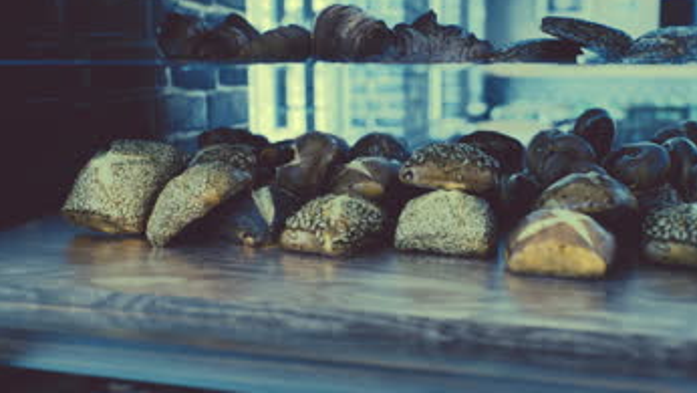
the round bread loaf @ x=121, y=186 vs the dark bread loaf @ x=452, y=168 (larger): the round bread loaf
object width the round bread loaf @ x=121, y=186: 8.4 cm
distance between the round bread loaf @ x=121, y=186 and the dark baked crust @ x=591, y=37: 48.2 cm
camera range to the baked pastry @ x=691, y=45: 59.5 cm
